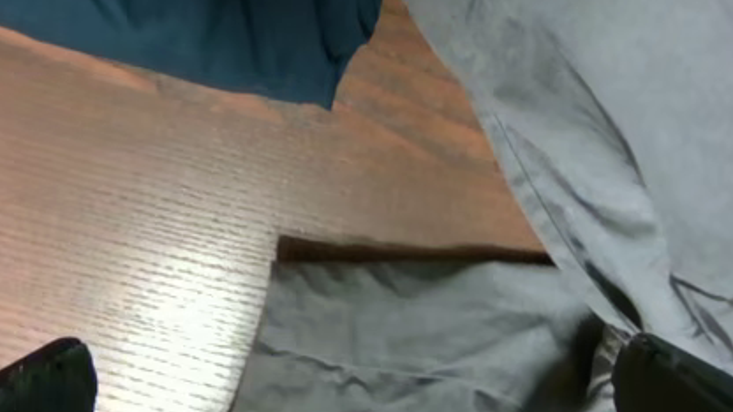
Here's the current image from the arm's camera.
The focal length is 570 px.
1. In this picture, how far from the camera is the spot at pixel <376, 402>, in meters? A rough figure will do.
0.30
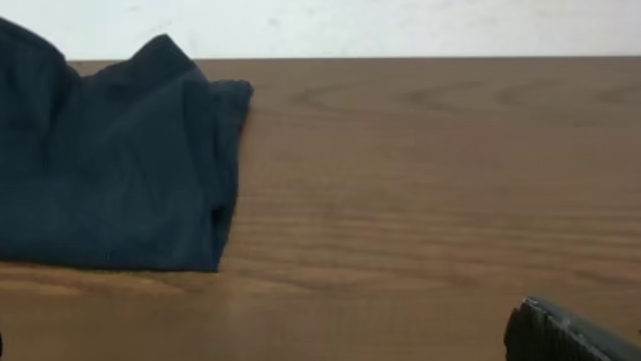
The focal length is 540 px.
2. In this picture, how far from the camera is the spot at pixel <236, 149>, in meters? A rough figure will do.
0.43
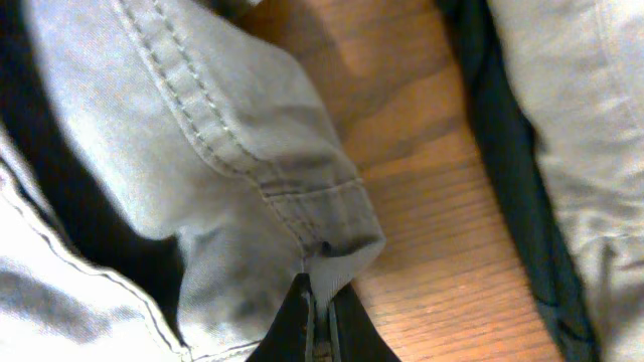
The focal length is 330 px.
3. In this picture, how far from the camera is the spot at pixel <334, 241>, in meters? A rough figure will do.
0.13
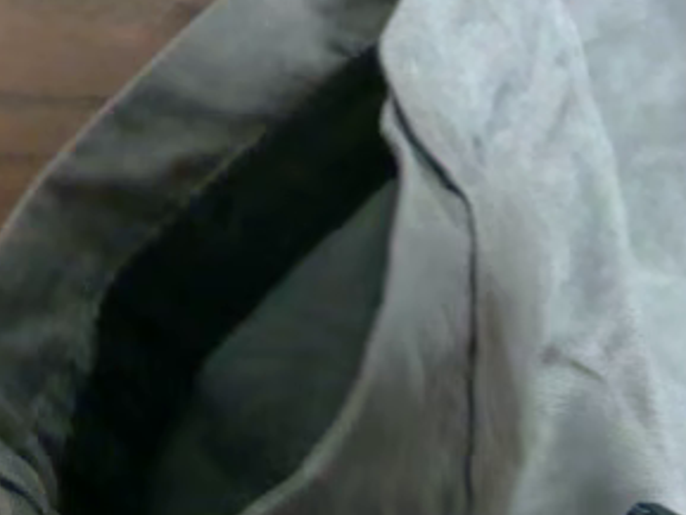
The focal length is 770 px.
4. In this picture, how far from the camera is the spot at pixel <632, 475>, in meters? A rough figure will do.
0.17
